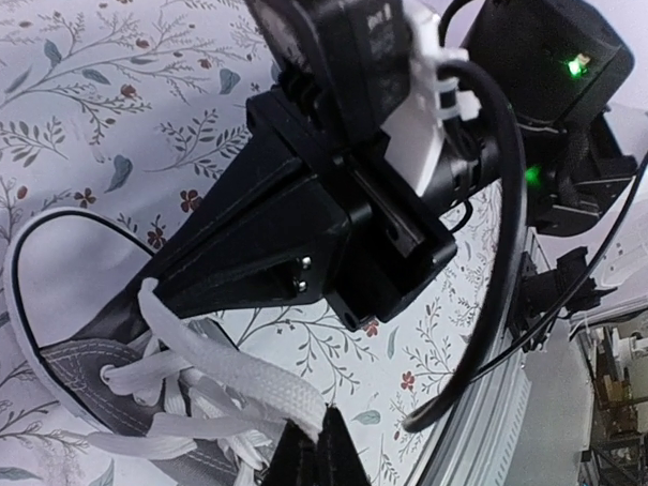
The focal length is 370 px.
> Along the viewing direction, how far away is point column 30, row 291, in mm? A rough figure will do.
116
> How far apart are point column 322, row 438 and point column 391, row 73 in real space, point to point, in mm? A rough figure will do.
82
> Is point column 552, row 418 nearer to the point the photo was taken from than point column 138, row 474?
no
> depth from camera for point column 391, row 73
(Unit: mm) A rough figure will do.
69
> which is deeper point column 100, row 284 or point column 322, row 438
point column 100, row 284
